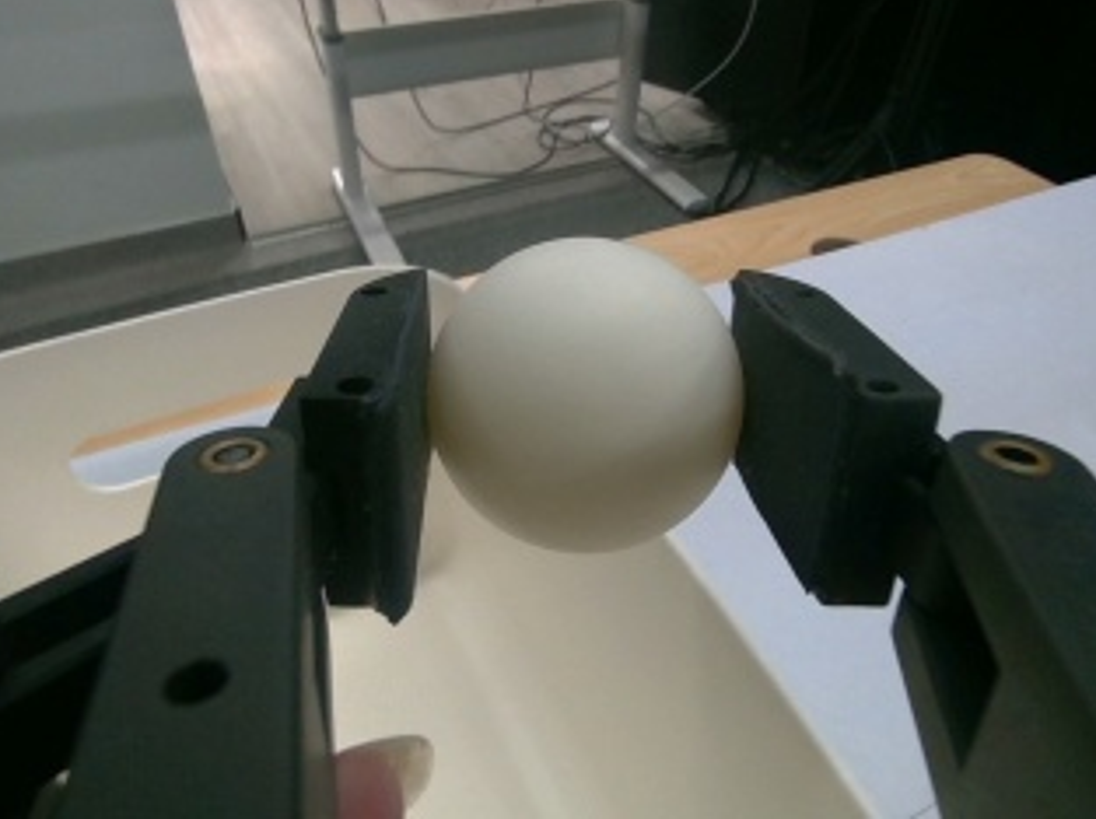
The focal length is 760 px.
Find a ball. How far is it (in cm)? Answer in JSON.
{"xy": [586, 379], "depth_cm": 9.9}
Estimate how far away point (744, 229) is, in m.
0.592
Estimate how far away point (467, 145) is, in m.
2.162
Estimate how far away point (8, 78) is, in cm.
136.1
